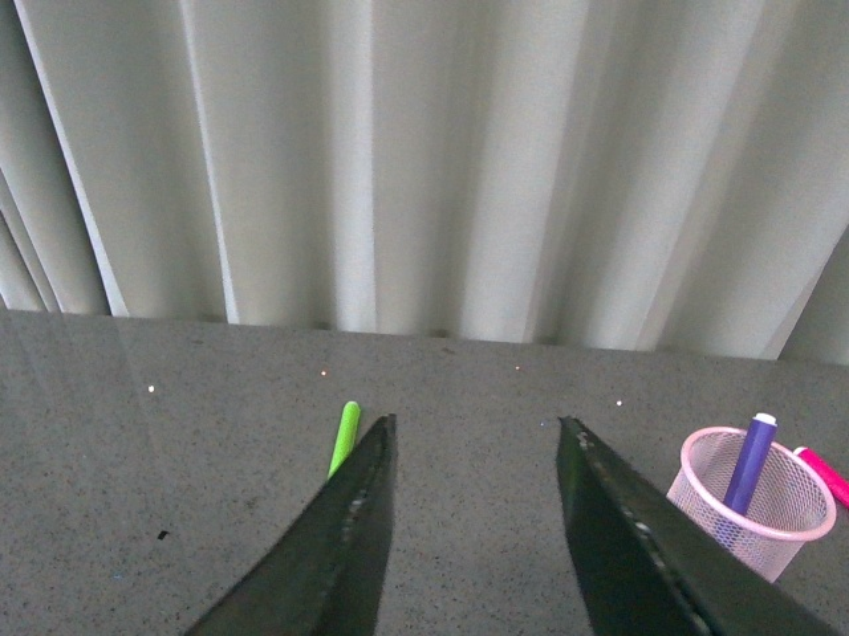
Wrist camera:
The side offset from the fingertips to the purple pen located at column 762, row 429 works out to 0.22 meters to the right.
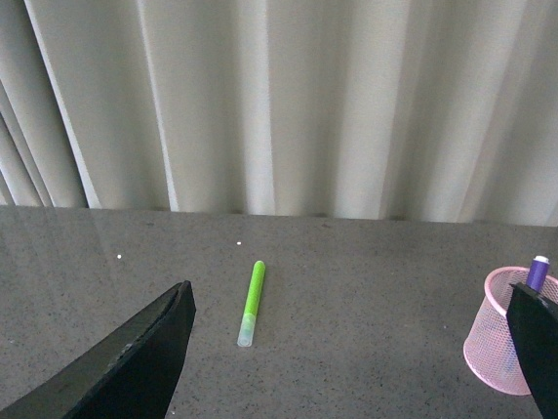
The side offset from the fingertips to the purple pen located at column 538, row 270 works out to 0.22 meters to the right.
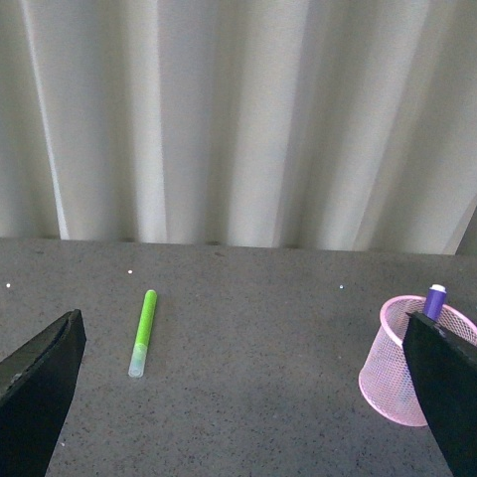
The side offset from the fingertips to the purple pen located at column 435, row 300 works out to 0.22 meters to the right.
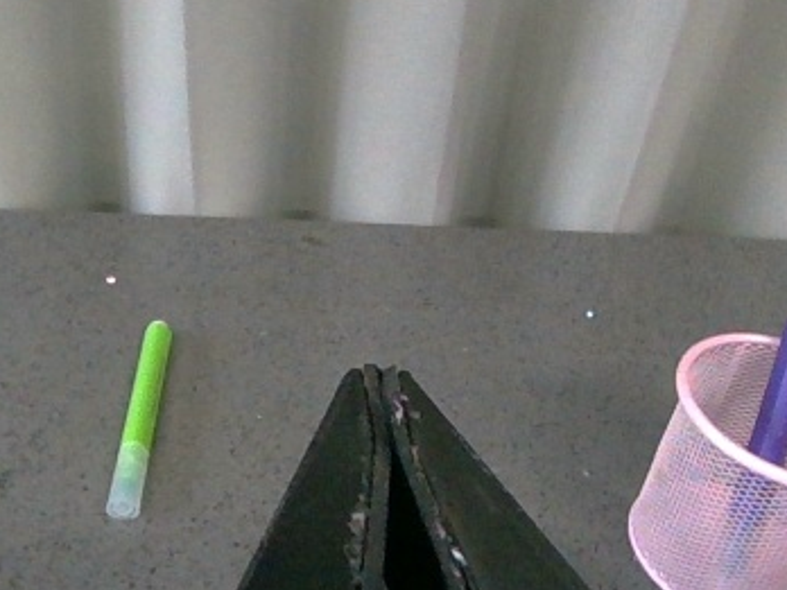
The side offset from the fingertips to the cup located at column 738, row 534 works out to 0.18 meters to the right.
